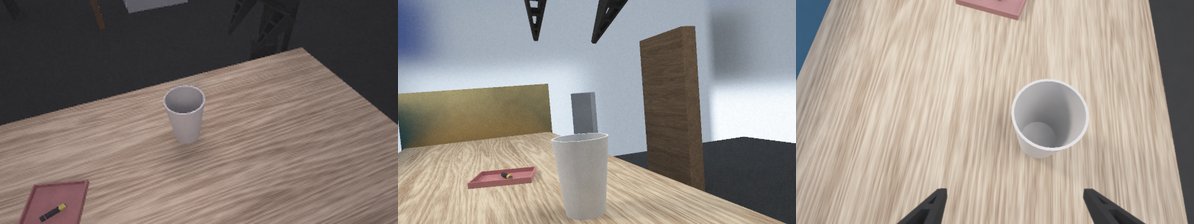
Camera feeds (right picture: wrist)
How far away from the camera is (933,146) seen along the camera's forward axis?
1.232 ft

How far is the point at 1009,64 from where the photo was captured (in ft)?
1.385

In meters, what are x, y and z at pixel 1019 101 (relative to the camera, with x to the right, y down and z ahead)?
(0.029, -0.012, 0.286)

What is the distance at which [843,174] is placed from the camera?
367 mm

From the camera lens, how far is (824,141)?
0.388 meters

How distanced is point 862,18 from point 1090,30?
0.437 metres

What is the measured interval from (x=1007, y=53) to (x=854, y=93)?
27.4cm

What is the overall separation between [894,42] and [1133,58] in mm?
429

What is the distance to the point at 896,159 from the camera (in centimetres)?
37.1

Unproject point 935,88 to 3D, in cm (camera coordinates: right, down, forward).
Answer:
(-10.1, -4.1, 41.2)

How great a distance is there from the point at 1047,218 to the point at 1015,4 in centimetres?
38.1

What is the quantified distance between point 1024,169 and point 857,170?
0.252m

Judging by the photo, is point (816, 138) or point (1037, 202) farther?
point (816, 138)

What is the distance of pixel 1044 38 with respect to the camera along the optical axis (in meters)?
0.438

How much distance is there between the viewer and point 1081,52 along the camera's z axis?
424 millimetres

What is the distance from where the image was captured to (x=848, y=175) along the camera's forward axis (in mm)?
366

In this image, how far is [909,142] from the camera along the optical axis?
14.95 inches

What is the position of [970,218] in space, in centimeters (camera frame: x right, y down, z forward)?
(-3.4, 14.8, 33.5)

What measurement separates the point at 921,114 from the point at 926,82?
0.059 m
